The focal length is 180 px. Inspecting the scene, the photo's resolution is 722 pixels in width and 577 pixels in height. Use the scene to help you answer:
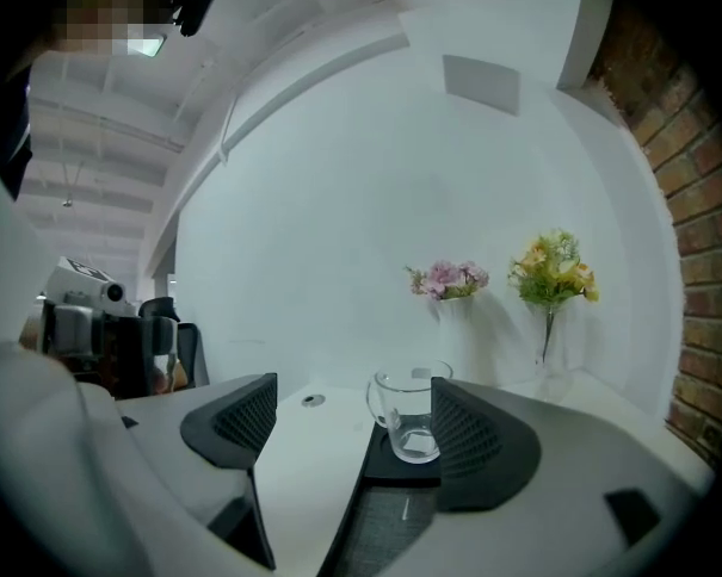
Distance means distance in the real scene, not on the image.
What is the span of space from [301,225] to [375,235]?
0.897 ft

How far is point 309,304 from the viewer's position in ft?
1.848

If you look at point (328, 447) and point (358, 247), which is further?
point (358, 247)

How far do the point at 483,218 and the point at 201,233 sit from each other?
1505 mm

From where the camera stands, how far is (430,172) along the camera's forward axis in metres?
0.419

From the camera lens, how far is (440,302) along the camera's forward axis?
1.061 ft

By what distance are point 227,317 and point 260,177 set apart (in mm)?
703

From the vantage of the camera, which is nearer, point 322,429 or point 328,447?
point 328,447

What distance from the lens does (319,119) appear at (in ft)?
1.857

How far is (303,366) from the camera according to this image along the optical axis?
22.62 inches

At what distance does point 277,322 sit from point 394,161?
0.662 m

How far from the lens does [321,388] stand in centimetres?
53.2

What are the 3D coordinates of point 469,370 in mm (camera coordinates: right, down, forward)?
(212, 159, 307)

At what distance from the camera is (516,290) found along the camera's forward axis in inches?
13.39

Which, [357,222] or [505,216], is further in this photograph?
[357,222]

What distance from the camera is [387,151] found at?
1.521ft

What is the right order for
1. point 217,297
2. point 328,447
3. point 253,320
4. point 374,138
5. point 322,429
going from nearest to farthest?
1. point 328,447
2. point 322,429
3. point 374,138
4. point 253,320
5. point 217,297

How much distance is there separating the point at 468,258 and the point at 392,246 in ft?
0.628

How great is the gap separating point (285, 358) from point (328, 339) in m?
0.215

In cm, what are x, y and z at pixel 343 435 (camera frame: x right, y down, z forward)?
(-3.5, 31.2, 32.0)

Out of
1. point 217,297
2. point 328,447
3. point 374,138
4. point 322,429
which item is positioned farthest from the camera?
point 217,297

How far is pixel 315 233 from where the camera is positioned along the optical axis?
1.825 ft

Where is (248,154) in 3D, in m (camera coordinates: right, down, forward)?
(-0.611, -0.739, 0.746)
